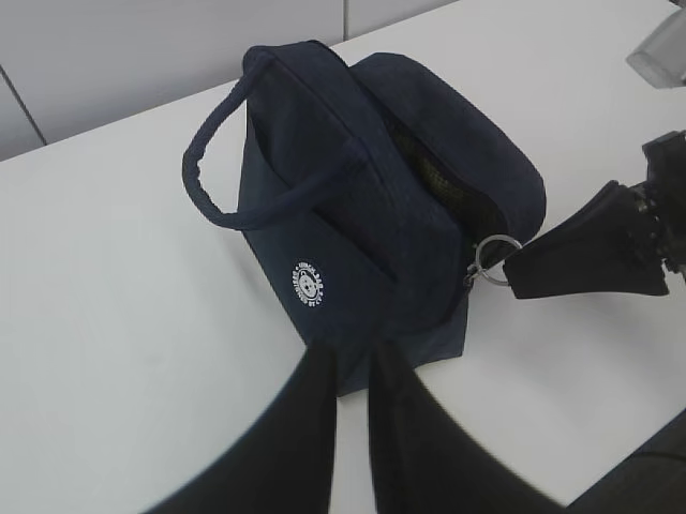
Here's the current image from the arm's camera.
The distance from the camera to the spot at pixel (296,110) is 13 inches.
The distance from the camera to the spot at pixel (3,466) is 15 inches.
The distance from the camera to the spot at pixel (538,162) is 23 inches.
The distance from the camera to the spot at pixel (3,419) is 16 inches.
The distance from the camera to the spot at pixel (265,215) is 13 inches.
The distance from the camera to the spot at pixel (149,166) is 22 inches.
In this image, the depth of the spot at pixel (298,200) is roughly 13 inches.
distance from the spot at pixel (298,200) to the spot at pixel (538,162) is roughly 14 inches
